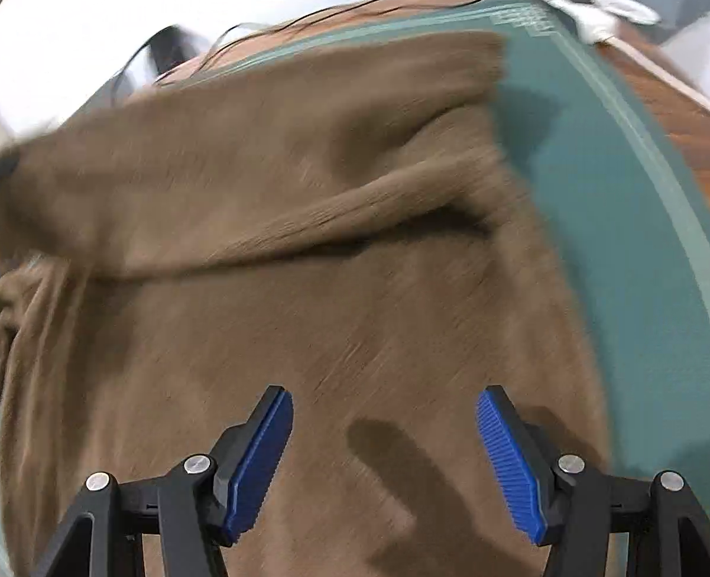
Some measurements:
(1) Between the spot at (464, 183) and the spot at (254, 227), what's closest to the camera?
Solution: spot at (464, 183)
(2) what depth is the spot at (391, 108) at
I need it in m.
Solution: 0.203
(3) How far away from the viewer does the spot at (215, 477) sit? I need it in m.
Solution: 0.071
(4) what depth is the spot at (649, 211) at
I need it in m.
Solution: 0.163
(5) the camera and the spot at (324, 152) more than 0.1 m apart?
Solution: yes
